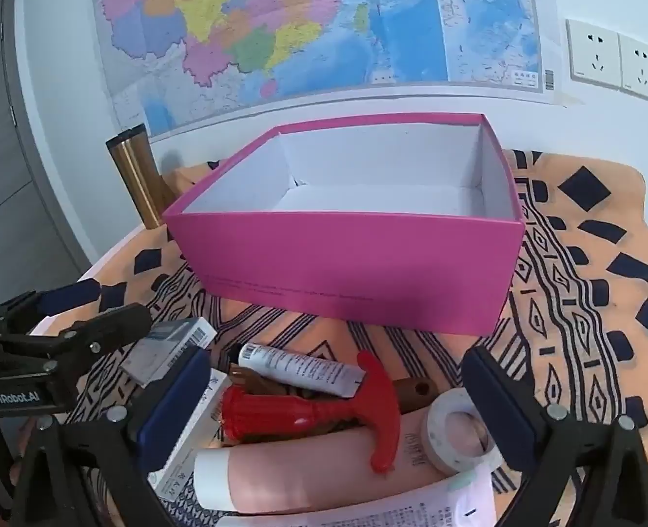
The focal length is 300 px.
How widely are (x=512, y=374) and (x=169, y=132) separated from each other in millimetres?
707

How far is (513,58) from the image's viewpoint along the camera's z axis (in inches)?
10.07

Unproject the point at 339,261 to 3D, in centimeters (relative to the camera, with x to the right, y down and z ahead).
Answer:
(1.0, -0.2, 20.3)

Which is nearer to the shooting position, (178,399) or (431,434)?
(178,399)

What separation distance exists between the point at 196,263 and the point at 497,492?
0.308 m

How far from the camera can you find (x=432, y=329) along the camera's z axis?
217mm

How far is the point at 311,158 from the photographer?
422 millimetres

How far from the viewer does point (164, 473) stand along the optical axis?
134 mm

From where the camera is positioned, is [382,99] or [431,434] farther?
[382,99]

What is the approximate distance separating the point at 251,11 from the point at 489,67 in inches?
14.10

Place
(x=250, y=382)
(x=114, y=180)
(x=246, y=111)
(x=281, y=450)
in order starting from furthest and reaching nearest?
(x=114, y=180) > (x=246, y=111) > (x=250, y=382) > (x=281, y=450)

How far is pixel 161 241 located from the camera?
450 mm

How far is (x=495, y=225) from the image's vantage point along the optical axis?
0.142 m

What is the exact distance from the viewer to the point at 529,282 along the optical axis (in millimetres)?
229

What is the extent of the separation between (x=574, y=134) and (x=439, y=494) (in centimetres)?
43.7

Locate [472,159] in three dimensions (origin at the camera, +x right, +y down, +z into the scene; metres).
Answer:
(0.187, -0.133, 0.332)

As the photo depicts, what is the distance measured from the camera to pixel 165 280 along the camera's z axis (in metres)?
0.351

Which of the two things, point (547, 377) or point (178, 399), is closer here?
point (178, 399)

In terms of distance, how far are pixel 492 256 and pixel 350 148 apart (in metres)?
0.286

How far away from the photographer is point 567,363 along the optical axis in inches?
6.22

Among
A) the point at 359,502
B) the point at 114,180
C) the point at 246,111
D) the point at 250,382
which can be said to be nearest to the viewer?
the point at 359,502

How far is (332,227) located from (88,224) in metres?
1.408

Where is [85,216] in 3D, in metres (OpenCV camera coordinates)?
(-1.077, -0.209, 1.026)
